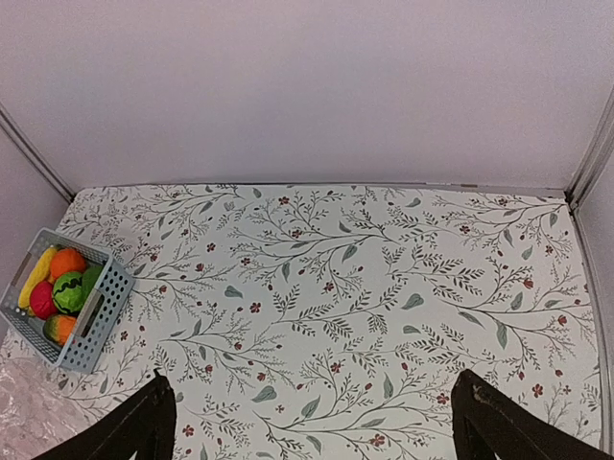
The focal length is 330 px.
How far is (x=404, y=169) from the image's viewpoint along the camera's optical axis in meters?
0.52

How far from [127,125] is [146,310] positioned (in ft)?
1.12

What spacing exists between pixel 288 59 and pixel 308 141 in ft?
0.48

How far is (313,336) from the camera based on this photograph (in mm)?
410

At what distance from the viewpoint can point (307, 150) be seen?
0.53 metres

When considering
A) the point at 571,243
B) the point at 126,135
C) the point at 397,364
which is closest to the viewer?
the point at 397,364

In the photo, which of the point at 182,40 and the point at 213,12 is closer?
the point at 213,12

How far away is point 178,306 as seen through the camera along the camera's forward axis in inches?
18.59

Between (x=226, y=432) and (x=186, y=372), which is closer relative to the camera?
(x=226, y=432)

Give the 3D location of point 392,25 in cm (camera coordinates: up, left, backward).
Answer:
(24.2, -10.0, -33.0)

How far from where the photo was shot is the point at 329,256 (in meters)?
0.47

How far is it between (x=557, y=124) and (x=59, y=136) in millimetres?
961

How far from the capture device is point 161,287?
50.0cm

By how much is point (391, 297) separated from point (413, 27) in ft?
1.13

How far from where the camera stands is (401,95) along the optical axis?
0.41 m

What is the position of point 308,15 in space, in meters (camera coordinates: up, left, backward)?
(0.257, 0.000, -0.339)

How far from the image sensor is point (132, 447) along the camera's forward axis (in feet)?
0.21
